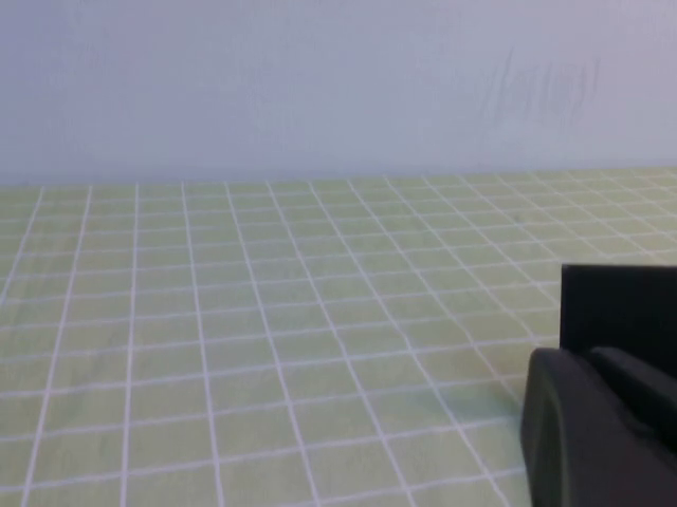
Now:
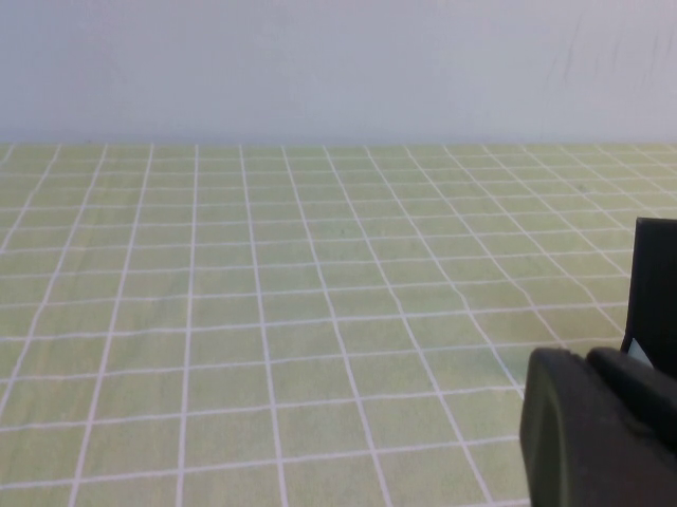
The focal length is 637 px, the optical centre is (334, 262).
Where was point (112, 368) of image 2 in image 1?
[50, 428]
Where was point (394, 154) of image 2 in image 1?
[337, 189]
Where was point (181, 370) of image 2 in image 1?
[121, 427]
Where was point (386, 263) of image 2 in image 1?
[330, 303]
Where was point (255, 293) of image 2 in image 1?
[198, 341]
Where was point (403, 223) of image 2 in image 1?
[347, 260]
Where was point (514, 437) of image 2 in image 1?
[456, 479]
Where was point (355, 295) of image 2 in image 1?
[300, 338]
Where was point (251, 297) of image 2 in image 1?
[193, 345]
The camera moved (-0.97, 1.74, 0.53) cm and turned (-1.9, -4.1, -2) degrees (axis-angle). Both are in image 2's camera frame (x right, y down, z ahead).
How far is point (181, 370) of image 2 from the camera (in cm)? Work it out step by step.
In image 1: (121, 427)
Lens distortion: small
Without the rotation = (121, 427) rotated by (1.9, 4.1, 2) degrees = (167, 395)
Parallax in y = 395 - 370 = 25 px
Pixels from centre = 395 - 262 = 133 px
Depth = (focal length × move down - pixels from centre × move ahead) / parallax = (637 × 1.74 - 133 × 0.53) / 25 = (1108.38 - 70.49) / 25 = 1037.89 / 25 = 41.5 cm
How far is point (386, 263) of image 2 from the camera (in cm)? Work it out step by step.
In image 1: (330, 303)
Lens distortion: small
Without the rotation = (330, 303) rotated by (1.9, 4.1, 2) degrees = (375, 283)
Parallax in y = 283 - 263 = 20 px
Pixels from centre = 283 - 262 = 21 px
Depth = (focal length × move down - pixels from centre × move ahead) / parallax = (637 × 1.74 - 21 × 0.53) / 20 = (1108.38 - 11.13) / 20 = 1097.25 / 20 = 54.9 cm
